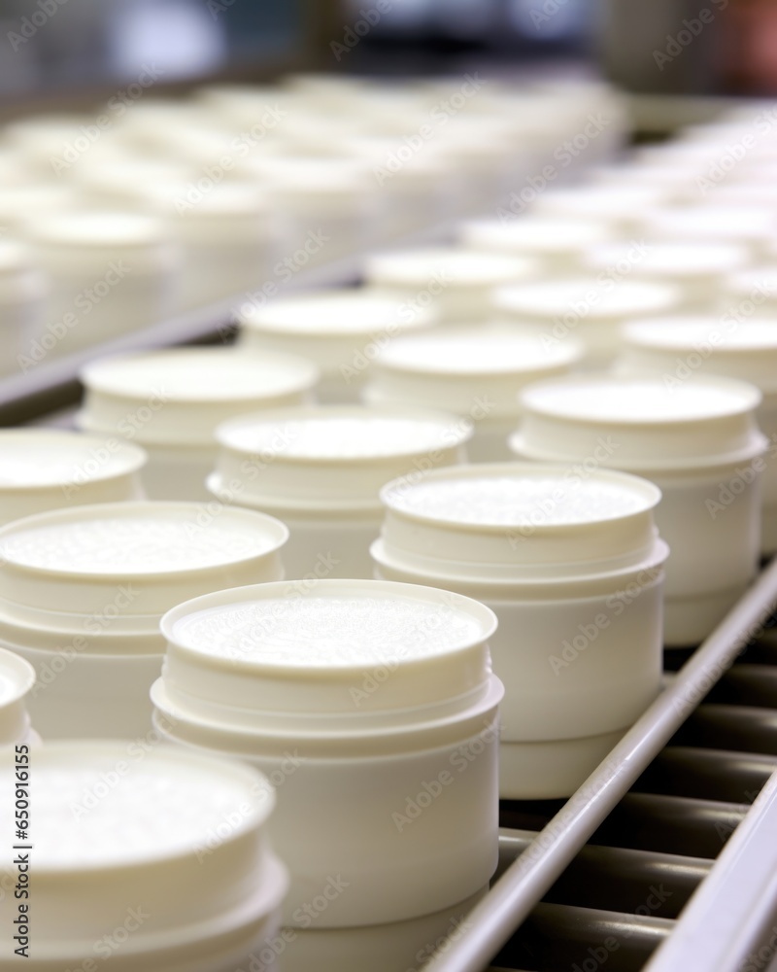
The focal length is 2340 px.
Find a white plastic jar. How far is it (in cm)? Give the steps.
Pixel: (350, 738)
Endpoints: (242, 589), (469, 898)
Size in pixels = √((469 - 242)² + (898 - 589)²) = 383 px
Real size ≈ 8.7 cm
Depth = focal length · real size / size in pixels = 2340 · 8.7 / 383 = 53.2 cm
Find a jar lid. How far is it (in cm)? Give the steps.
Pixel: (327, 656)
Endpoints: (164, 665), (488, 653)
Size in pixels = √((488 - 164)² + (665 - 653)²) = 324 px
Real size ≈ 7.5 cm
Depth = focal length · real size / size in pixels = 2340 · 7.5 / 324 = 54.2 cm
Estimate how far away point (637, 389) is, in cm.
81.5
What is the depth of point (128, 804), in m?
0.488
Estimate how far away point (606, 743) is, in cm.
64.0
